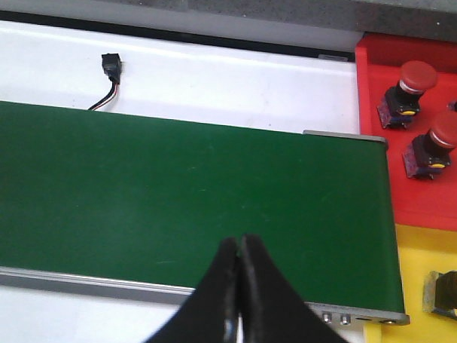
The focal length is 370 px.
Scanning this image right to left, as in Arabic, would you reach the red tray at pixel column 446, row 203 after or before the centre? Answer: Before
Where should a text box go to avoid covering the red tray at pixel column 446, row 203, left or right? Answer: Left
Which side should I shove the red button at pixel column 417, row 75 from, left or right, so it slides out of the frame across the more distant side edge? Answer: Right
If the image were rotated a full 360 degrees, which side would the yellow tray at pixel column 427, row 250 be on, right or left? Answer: Right
